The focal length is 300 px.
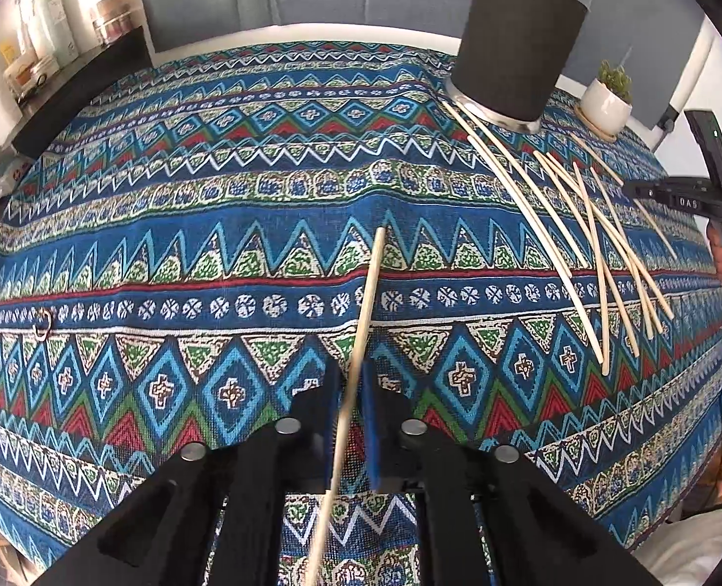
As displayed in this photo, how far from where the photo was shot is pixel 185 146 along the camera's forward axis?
189mm

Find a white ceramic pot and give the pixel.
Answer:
(608, 99)

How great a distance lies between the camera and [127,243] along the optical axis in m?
0.15

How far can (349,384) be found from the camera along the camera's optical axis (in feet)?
0.40

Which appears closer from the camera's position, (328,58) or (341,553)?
(341,553)

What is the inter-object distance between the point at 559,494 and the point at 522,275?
0.450ft

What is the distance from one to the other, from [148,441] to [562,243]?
10.82 inches

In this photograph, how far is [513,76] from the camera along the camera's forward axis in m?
0.20

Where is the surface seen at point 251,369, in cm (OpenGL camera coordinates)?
(-4.8, -3.4, -12.6)

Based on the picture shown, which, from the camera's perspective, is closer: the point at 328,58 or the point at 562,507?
the point at 562,507

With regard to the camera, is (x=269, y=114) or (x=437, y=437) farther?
(x=269, y=114)

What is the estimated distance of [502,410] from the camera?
0.13 m

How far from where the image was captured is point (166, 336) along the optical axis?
0.416ft

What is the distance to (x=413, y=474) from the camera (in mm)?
65

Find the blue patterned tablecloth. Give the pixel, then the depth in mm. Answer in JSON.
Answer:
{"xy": [176, 249], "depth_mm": 149}

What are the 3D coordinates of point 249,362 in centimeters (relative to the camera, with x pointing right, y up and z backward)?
(-4.9, -3.1, -12.7)

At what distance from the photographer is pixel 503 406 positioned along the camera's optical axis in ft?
0.42

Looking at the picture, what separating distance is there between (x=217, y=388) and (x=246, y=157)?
0.502 feet

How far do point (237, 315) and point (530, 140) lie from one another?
0.30 metres
